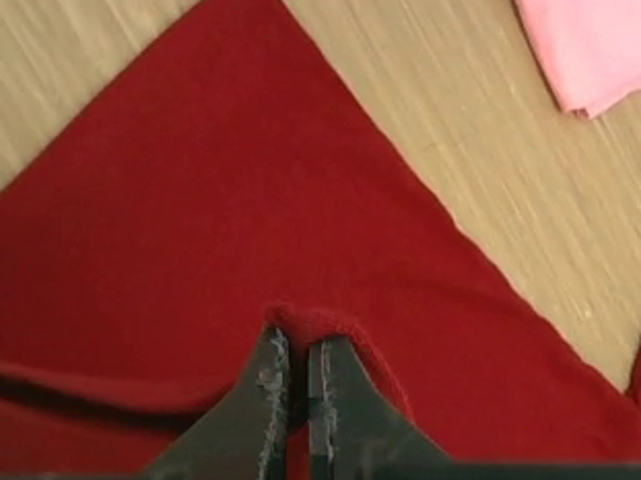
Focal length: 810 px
* **far object the spot at pixel (194,130) vs the spot at pixel (596,388):** spot at pixel (596,388)
* **camera depth of the spot at pixel (95,452) (inches):** 13.4
* **the spot at pixel (423,235) distance to camera (inches):** 18.8
* **viewer distance to the spot at pixel (475,182) (inches):** 20.1
* **the spot at pixel (180,132) z-depth (inches):** 16.0
* **camera-to-spot at pixel (306,132) distance (inches):** 17.6
